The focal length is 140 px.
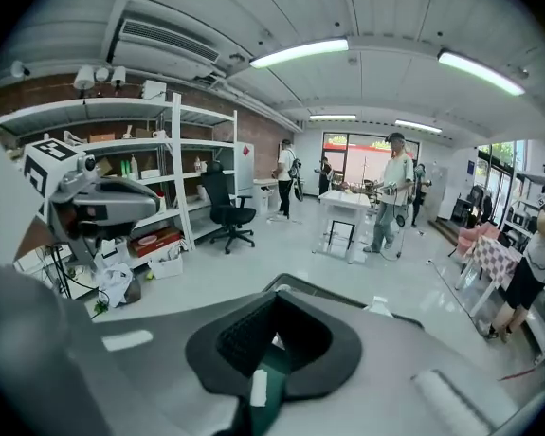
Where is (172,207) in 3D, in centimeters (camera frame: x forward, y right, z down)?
(176.5, -137.5, -15.4)

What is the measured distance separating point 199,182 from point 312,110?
3715 millimetres

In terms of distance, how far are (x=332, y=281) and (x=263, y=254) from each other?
96.0 centimetres

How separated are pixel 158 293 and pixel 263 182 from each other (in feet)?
10.20

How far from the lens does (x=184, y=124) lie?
6.323 feet

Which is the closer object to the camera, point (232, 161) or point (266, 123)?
point (232, 161)

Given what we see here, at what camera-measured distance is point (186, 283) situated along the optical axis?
1.34m

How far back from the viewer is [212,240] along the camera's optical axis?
6.979 feet

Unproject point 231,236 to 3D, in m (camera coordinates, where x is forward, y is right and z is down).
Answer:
(2.116, -0.617, 0.278)

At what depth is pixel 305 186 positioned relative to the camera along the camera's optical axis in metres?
5.70

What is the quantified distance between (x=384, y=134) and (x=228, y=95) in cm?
489.5

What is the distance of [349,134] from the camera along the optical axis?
4.46 m

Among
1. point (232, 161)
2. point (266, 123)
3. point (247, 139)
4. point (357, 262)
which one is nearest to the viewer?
point (357, 262)

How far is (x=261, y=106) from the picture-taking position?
2.83 metres

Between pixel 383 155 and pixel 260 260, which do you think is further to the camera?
pixel 383 155

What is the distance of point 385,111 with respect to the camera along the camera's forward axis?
104.05 inches

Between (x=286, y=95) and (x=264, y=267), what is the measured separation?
3.88m

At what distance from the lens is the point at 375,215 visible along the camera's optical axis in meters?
3.87

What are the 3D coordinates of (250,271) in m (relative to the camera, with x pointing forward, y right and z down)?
(1.630, -0.261, 0.635)

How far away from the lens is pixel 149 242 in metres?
1.46

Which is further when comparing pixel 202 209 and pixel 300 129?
pixel 300 129

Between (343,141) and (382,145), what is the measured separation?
1436 mm

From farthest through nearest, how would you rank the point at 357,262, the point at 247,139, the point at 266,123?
1. the point at 266,123
2. the point at 247,139
3. the point at 357,262
